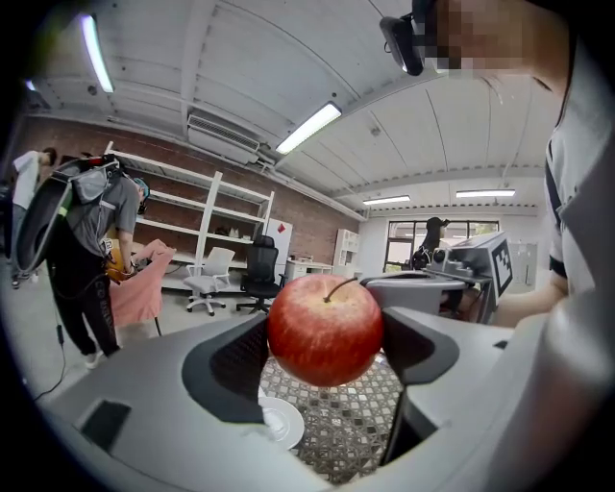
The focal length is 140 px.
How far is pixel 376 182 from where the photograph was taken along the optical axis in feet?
9.141

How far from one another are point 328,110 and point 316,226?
2.777 meters

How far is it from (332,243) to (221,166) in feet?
10.865

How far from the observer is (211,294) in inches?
69.25

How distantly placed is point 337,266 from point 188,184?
3858 mm

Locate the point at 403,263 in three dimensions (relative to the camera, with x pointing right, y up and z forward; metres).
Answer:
(2.518, -0.547, 3.831)

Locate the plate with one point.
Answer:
(280, 425)

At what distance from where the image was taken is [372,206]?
167.63 inches

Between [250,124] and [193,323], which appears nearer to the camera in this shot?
[193,323]

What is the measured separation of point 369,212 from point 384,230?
78.2 centimetres

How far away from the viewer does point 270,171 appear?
2.551m

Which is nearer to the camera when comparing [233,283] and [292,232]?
[233,283]

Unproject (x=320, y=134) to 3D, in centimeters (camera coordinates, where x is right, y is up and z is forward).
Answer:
(5.3, 141.3, 158.0)

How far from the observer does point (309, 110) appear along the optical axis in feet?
4.443

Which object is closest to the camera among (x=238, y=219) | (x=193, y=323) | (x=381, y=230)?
(x=193, y=323)

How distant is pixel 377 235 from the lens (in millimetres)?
4504

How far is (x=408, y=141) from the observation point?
150.6 cm

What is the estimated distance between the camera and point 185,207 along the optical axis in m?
1.797
